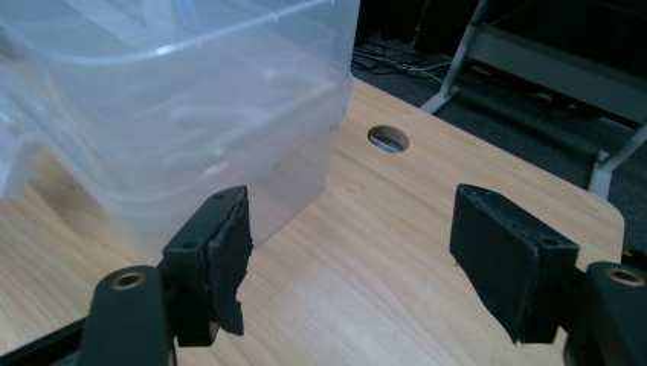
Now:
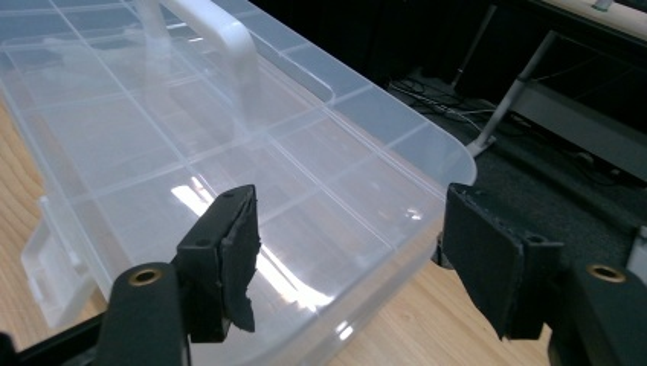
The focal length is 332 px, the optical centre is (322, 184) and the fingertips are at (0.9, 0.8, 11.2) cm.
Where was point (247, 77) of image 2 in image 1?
out of view
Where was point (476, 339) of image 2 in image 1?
[418, 200]
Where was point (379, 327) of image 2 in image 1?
[327, 199]
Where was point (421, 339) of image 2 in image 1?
[367, 204]
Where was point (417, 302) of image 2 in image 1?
[362, 178]
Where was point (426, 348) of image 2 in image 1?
[371, 210]
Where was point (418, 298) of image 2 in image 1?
[363, 175]
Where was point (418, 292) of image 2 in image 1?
[363, 170]
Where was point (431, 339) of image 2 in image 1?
[376, 204]
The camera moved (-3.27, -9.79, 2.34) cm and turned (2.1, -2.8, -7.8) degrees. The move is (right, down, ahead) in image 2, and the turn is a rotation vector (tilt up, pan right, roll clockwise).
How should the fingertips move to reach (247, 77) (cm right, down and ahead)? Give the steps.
Match in image 1: out of view, so can't triangulate
Depth by eye ≈ 19.2 cm
Right of the camera = (x − centre x) × depth / focal length = (247 − 322) × 19.2 / 332 = -4.3 cm
Down from the camera = (y − centre y) × depth / focal length = (77 − 184) × 19.2 / 332 = -6.2 cm
Offset = (right, down, depth) − fingertips = (-4.3, -6.2, 19.2) − (0.9, 0.8, 11.2) = (-5.2, -7.0, 8.0) cm
Between the fingers? no
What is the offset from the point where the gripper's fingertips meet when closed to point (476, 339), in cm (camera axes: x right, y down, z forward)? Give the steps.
Match in image 1: (418, 200)
Lens distortion: small
Corrected for the turn = (418, 200) rotated by (-2.1, 2.8, 7.8) degrees = (432, 227)
Disparity in y = 227 − 339 = -112 px
Pixels from centre = 227 − 184 = 43 px
Depth = (focal length × move down − pixels from centre × move ahead) / disparity = (332 × (-9.79) − 43 × 2.34) / (-112) = (-3250.28 − 100.62) / (-112) = -3350.9 / (-112) = 29.9 cm
Right of the camera ≈ 14.0 cm
Down from the camera ≈ 14.1 cm
Offset = (right, down, depth) − fingertips = (14.0, 14.1, 29.9) − (0.9, 0.8, 11.2) = (13.1, 13.3, 18.7) cm
Between the fingers? no
